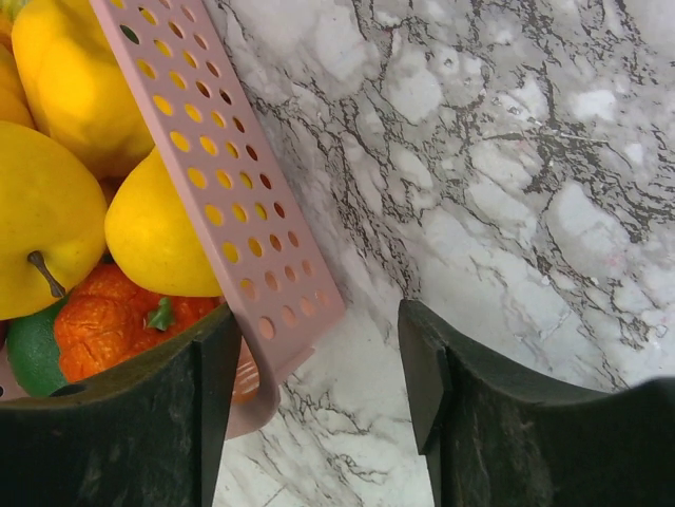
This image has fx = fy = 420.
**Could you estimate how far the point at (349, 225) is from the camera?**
20.4 centimetres.

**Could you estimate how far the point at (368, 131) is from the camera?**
19.3 centimetres.

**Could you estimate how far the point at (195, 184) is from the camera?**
14.6 centimetres.

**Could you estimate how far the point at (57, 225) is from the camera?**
16.2 centimetres.

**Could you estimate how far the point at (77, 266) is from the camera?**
17.8 centimetres.

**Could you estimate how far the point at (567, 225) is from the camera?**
16.4 centimetres.

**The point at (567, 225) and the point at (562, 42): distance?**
6.9 centimetres.

